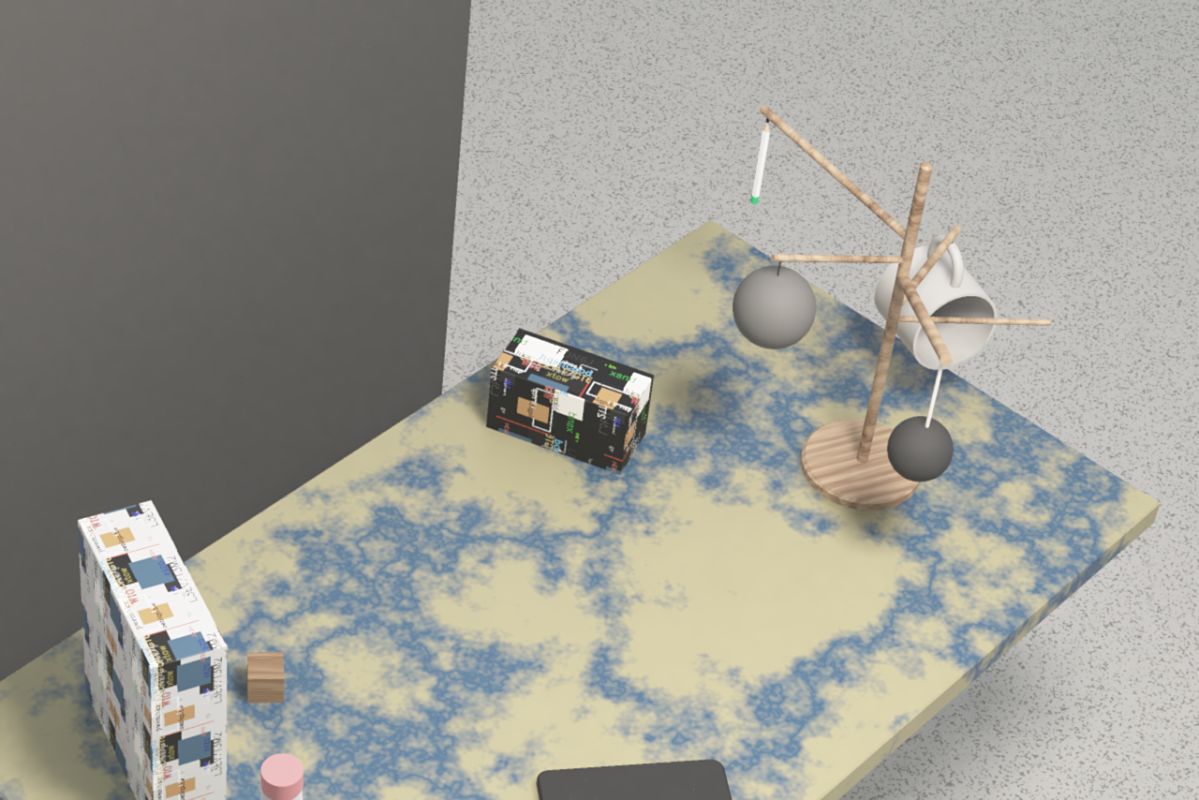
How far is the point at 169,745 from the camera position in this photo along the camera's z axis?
2.151 meters

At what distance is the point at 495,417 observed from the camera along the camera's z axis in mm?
2591

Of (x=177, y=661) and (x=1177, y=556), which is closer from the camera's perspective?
(x=177, y=661)

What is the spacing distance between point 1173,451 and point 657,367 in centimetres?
112.5

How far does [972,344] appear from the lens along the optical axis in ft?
8.633

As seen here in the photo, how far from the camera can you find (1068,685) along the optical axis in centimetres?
326.3

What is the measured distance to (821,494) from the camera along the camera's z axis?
8.448 feet

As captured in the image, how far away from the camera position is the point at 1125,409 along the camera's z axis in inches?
142.91

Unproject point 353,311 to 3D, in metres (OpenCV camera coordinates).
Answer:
(-0.276, -0.099, 3.125)

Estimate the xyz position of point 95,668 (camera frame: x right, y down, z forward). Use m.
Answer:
(-0.411, 0.219, 2.266)

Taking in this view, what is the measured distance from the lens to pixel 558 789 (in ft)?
7.496

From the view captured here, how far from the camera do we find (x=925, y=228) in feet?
12.698

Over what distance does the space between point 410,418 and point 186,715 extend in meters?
0.537

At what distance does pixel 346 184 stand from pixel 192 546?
18.10 inches

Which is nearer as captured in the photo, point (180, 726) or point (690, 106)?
point (180, 726)

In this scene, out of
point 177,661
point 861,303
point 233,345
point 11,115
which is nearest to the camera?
point 177,661

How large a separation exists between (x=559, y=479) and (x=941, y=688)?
0.406m
